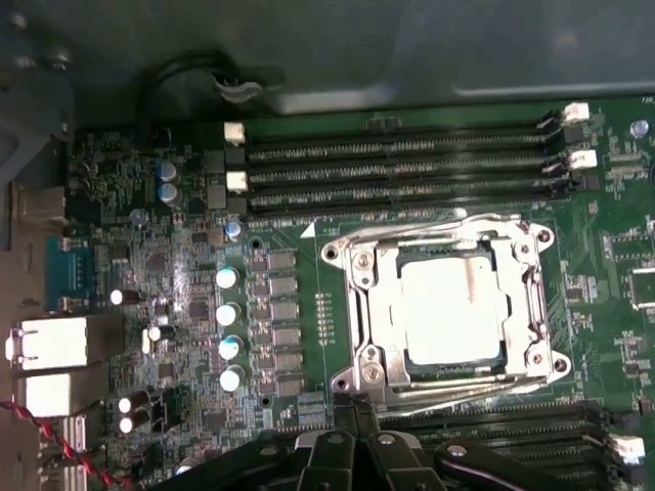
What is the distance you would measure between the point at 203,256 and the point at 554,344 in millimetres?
156

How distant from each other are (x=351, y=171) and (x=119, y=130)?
10.5cm

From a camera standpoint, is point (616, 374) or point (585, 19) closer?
point (585, 19)

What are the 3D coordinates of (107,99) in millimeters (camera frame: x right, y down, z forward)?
(-86, -59, 157)

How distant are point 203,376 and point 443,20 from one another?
161 millimetres

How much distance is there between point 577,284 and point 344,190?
0.364 feet

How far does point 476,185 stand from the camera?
0.584ft

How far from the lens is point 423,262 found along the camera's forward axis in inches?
6.62

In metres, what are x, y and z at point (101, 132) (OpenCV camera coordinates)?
(-0.101, -0.052, 0.179)

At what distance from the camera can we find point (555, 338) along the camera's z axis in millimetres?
174

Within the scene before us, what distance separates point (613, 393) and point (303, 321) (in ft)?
0.450

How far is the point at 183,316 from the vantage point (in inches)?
6.73

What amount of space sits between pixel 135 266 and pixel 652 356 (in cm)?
22.7

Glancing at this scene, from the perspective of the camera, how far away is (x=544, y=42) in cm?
14.5

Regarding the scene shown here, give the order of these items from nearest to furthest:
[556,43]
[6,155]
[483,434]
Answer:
1. [6,155]
2. [556,43]
3. [483,434]

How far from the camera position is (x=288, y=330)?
164 mm

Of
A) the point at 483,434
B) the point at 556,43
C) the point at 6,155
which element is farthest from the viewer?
the point at 483,434

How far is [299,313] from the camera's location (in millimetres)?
172

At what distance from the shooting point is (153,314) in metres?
0.171

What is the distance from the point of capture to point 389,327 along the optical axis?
0.545 ft

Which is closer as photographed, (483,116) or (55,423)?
(55,423)

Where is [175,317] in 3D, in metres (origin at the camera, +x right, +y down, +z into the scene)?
(-0.064, 0.029, 0.171)

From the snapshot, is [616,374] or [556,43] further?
[616,374]
